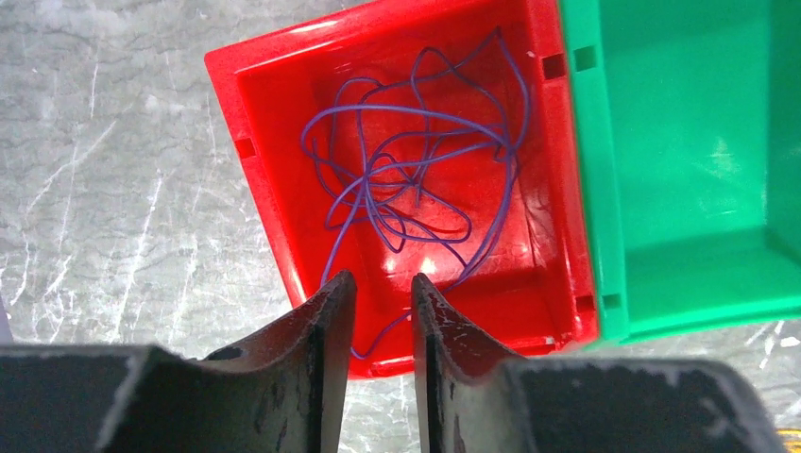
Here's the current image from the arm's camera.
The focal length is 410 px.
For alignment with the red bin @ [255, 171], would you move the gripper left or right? left
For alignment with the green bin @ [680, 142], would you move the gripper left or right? right
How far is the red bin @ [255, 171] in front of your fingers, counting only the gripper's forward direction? 3 cm
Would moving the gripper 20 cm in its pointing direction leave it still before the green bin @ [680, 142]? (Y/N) N
